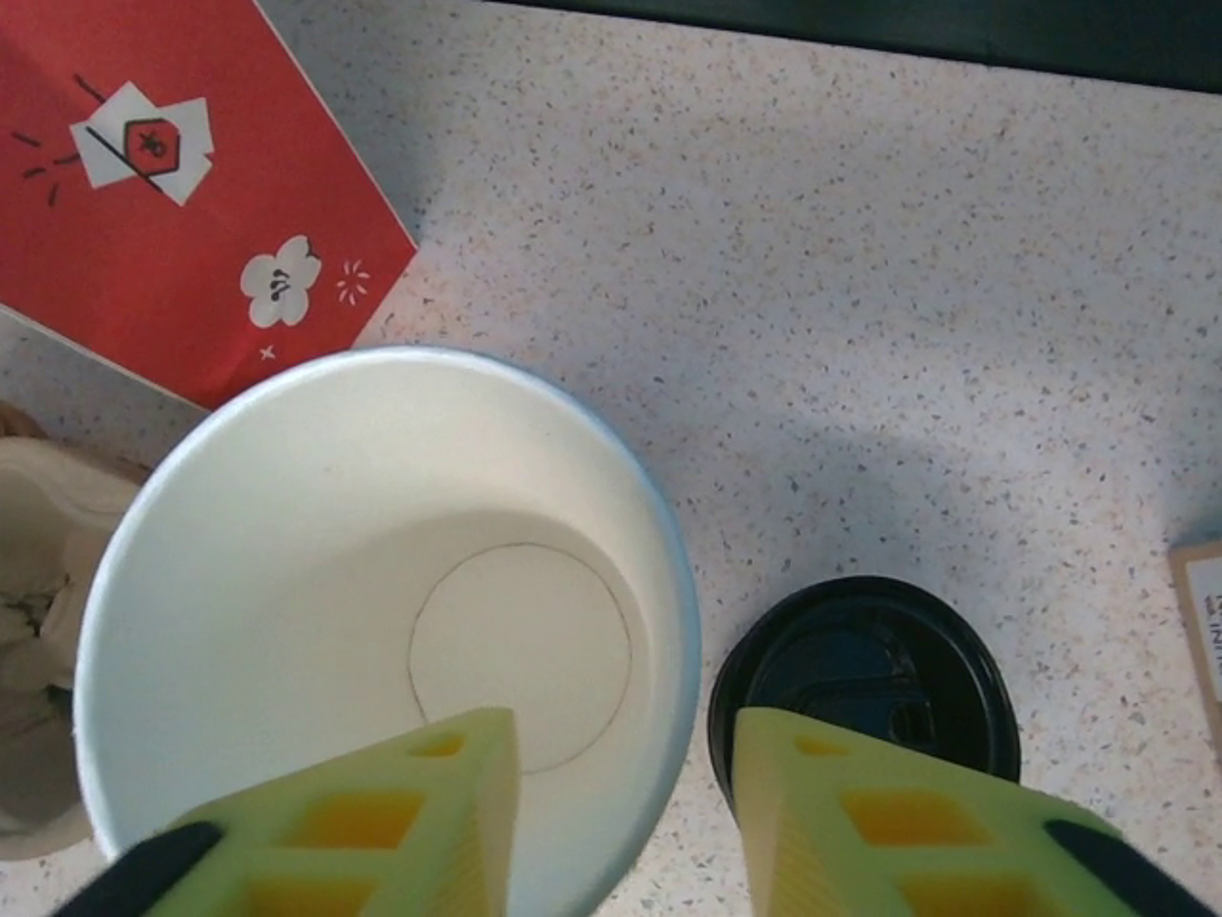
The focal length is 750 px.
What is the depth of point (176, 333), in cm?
24.1
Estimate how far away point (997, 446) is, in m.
0.301
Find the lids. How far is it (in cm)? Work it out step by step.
Pixel: (860, 669)
Edges: (709, 702), (1000, 671)
Size in pixels = √((1000 - 709)² + (702 - 671)²) = 293 px
Real size ≈ 8.7 cm
Depth = focal length × real size / size in pixels = 750 × 8.7 / 293 = 22.3 cm
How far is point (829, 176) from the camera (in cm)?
33.8
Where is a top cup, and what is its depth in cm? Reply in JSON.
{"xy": [384, 612], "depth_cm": 19.6}
